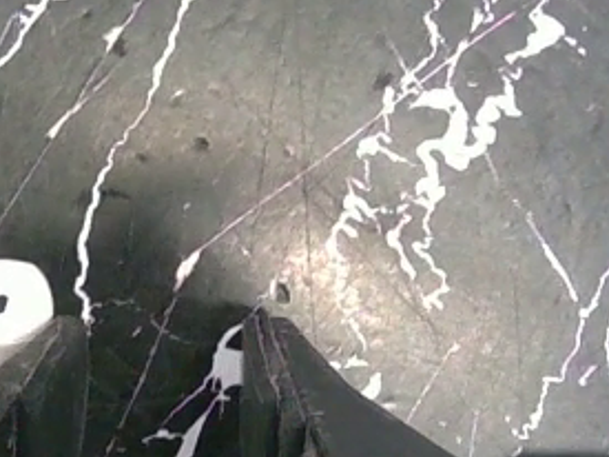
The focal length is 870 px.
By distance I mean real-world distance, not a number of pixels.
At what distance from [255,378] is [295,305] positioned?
0.031m

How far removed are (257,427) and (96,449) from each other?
42 mm

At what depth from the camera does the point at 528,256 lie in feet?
0.536

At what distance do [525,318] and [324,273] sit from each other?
0.124 ft

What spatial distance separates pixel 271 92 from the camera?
0.156 m

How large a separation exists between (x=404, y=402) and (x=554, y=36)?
0.235 feet

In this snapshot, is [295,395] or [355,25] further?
[355,25]

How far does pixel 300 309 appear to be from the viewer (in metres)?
0.157

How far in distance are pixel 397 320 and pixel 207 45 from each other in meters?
0.060

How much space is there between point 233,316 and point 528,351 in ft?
0.178

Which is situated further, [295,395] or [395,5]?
[395,5]

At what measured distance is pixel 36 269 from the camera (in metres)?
0.148

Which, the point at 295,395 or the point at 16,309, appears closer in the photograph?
the point at 295,395

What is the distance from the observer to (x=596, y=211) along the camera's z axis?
0.165 metres

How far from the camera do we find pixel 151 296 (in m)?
0.152

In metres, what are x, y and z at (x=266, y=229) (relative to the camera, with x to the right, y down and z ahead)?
(-0.007, 0.000, 0.156)

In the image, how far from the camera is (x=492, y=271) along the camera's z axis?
162 millimetres

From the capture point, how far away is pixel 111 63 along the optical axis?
151 mm

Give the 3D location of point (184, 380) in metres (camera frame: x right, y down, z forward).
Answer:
(-0.021, 0.027, 0.153)

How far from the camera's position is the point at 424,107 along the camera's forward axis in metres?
0.160

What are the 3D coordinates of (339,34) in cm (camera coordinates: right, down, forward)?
(0.6, -3.5, 15.7)
